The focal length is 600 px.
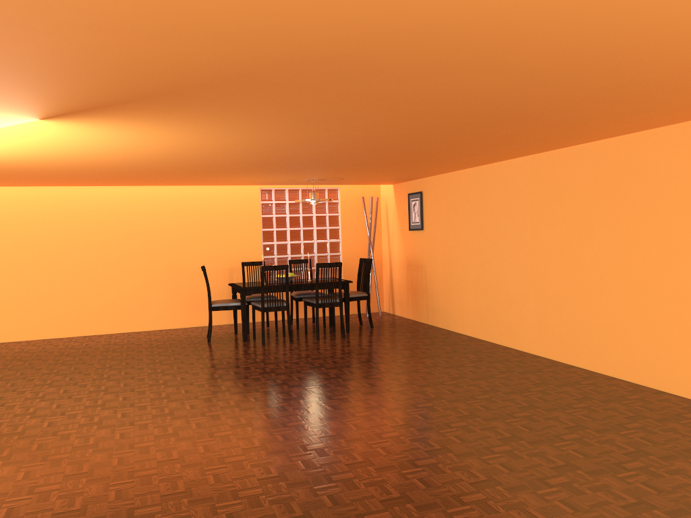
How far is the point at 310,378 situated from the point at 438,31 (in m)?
3.22

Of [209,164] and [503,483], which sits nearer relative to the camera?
[503,483]

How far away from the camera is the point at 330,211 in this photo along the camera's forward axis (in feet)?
26.2

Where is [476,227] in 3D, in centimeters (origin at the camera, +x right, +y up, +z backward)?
(130, 31, -596)

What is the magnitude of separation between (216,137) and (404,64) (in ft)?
5.89

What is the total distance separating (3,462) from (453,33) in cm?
294

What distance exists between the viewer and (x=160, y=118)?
9.94 feet

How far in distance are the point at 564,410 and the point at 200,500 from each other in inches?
86.4

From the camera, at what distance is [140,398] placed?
4.15m

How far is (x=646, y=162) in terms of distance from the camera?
156 inches

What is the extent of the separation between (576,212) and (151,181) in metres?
4.18

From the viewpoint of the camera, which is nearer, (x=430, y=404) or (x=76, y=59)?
(x=76, y=59)

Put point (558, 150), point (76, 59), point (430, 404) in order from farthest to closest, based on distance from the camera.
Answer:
point (558, 150), point (430, 404), point (76, 59)

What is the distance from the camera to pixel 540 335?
5.08 metres

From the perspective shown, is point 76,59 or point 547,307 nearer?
point 76,59

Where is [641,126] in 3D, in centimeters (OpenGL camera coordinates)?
(187, 84, -378)

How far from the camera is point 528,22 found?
1.79 meters

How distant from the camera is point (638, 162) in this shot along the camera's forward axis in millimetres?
4021

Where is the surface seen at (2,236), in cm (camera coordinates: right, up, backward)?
(-384, 25, -670)

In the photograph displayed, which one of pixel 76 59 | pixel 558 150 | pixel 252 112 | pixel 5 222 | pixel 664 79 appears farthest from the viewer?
pixel 5 222

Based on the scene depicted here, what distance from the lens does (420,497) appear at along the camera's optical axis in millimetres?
2475

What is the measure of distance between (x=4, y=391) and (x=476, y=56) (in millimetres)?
4203

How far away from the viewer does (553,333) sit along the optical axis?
4921mm
